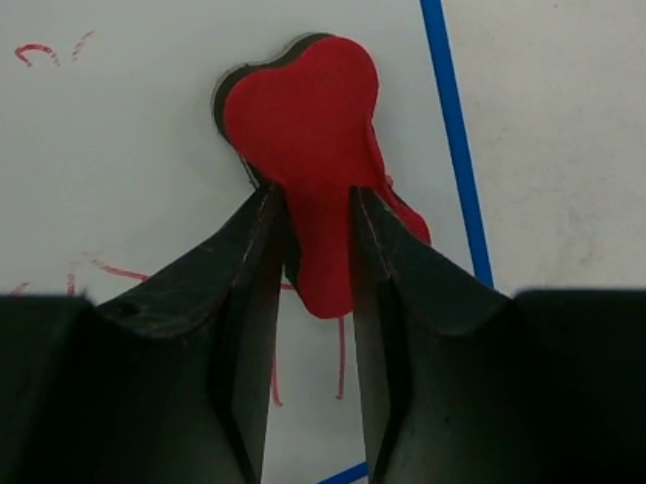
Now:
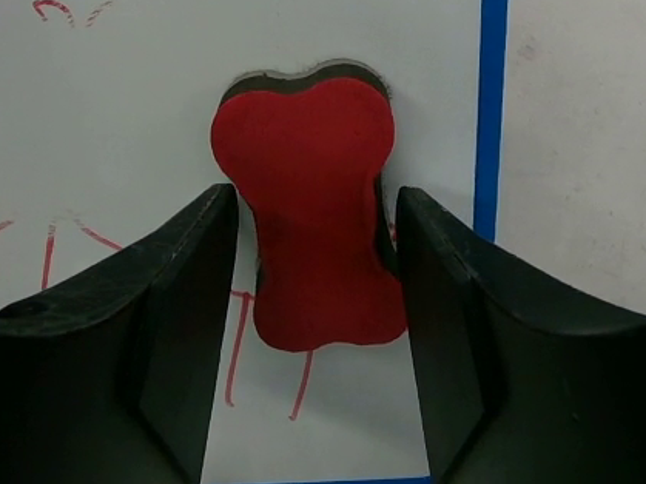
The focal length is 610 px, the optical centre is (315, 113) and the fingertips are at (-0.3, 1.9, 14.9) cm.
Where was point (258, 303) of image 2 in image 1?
[299, 279]
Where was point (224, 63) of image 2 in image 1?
[205, 66]
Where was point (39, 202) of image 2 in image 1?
[50, 255]
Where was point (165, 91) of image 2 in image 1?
[158, 106]
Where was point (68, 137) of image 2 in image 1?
[71, 177]
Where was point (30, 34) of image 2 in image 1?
[14, 84]
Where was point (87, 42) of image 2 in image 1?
[74, 77]
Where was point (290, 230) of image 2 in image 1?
[312, 196]
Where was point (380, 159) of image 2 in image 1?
[371, 106]
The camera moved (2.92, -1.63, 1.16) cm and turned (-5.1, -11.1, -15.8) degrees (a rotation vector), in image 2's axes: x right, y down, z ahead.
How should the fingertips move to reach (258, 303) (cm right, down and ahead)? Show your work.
In image 1: (299, 279)
Lens distortion: small
Corrected for the turn = (299, 279) rotated by (5.1, 11.1, 15.8) degrees = (379, 229)
Shift in x = 379 - 258 = 121 px
Pixels from centre = 379 - 315 = 64 px
Depth = (focal length * move right - pixels from centre * move ahead) / shift = (610 * 2.92 - 64 * 1.16) / 121 = (1781.2 - 74.24) / 121 = 1706.96 / 121 = 14.1 cm
Right of the camera = (x - centre x) * depth / focal length = (258 - 315) * 14.1 / 610 = -1.3 cm
Down from the camera = (y - centre y) * depth / focal length = (303 - 113) * 14.1 / 610 = 4.4 cm
Offset = (right, down, depth) - fingertips = (-1.3, 4.4, 14.1) - (-0.3, 1.9, 14.9) = (-1.0, 2.5, -0.8) cm
Between the fingers? maybe
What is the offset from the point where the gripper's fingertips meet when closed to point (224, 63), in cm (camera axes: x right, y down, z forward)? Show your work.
In image 1: (205, 66)
Lens distortion: small
Corrected for the turn = (205, 66) rotated by (5.1, 11.1, 15.8) degrees = (347, 0)
Shift in x = 347 - 224 = 123 px
Pixels from centre = 347 - 315 = 32 px
Depth = (focal length * move right - pixels from centre * move ahead) / shift = (610 * 2.92 - 32 * 1.16) / 123 = (1781.2 - 37.12) / 123 = 1744.08 / 123 = 14.2 cm
Right of the camera = (x - centre x) * depth / focal length = (224 - 315) * 14.2 / 610 = -2.1 cm
Down from the camera = (y - centre y) * depth / focal length = (63 - 113) * 14.2 / 610 = -1.2 cm
Offset = (right, down, depth) - fingertips = (-2.1, -1.2, 14.2) - (-0.3, 1.9, 14.9) = (-1.8, -3.1, -0.7) cm
Between the fingers? no
